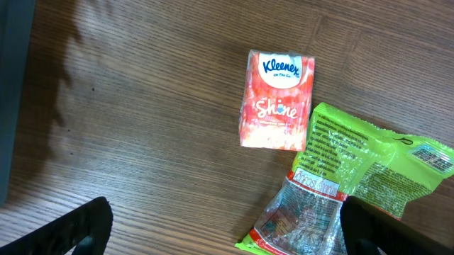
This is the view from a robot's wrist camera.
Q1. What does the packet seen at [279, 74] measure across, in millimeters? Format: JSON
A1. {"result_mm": 51}

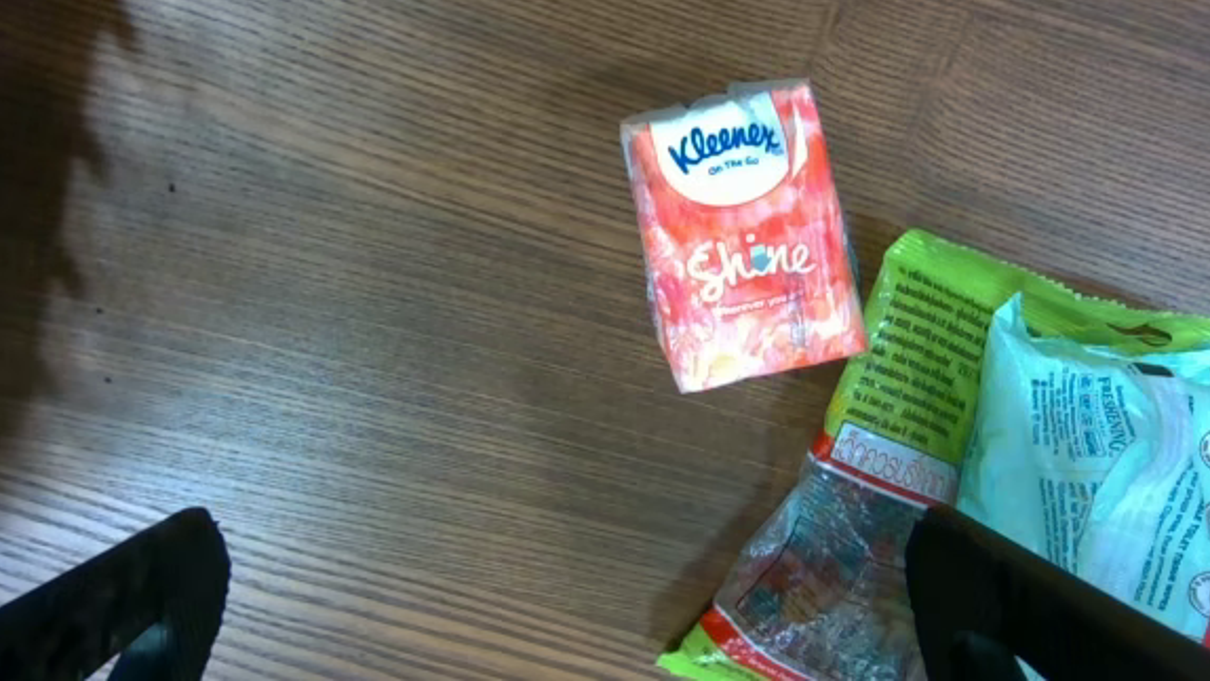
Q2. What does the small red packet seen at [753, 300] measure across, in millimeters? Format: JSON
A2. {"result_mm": 50}

